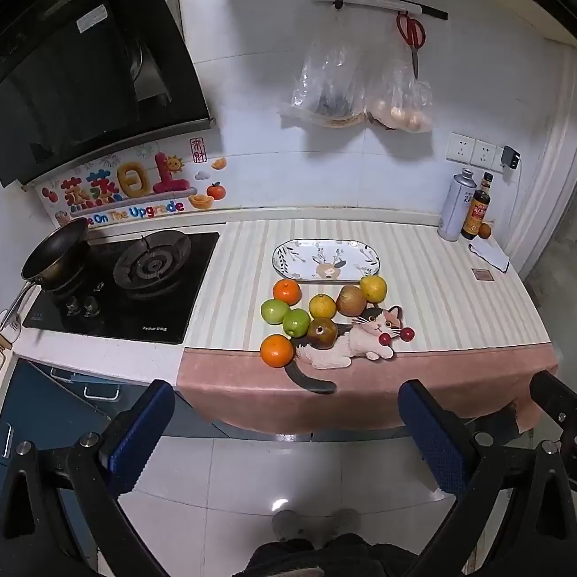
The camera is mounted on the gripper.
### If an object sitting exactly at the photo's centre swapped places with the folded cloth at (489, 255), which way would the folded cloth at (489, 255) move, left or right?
left

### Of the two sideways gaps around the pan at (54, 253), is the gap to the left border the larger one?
no

